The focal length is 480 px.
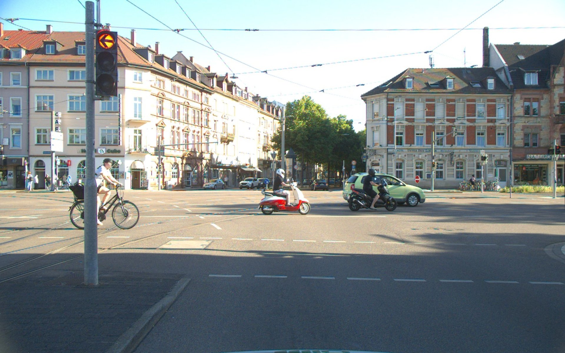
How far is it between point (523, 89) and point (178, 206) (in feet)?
168

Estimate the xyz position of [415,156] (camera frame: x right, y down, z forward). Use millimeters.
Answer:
(15607, -1945, 57853)

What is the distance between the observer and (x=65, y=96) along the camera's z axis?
57034mm

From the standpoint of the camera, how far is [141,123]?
2285 inches

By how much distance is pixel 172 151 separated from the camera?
6479cm

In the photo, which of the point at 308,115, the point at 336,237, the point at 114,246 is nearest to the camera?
the point at 114,246

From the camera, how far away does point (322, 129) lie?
68.8 m

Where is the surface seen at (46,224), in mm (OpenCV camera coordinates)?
(-6812, 1373, 13430)

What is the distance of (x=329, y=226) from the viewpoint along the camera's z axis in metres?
13.5

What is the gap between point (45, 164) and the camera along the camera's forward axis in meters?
57.6

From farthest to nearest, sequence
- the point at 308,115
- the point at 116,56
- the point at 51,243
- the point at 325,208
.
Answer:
the point at 308,115 → the point at 325,208 → the point at 51,243 → the point at 116,56

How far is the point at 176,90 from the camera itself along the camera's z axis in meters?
65.7

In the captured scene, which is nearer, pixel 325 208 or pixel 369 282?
pixel 369 282

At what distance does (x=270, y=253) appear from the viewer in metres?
8.87

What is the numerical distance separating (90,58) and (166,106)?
58700 mm

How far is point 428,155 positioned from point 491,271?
52.2 meters

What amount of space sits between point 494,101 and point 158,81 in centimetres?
4225

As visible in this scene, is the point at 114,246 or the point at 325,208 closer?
the point at 114,246

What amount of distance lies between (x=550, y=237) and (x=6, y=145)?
2375 inches

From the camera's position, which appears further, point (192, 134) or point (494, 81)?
point (192, 134)

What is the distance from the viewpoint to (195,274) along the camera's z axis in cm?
702

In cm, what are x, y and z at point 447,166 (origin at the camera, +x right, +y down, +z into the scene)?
(1962, -80, 5802)

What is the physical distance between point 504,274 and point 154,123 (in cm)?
5685
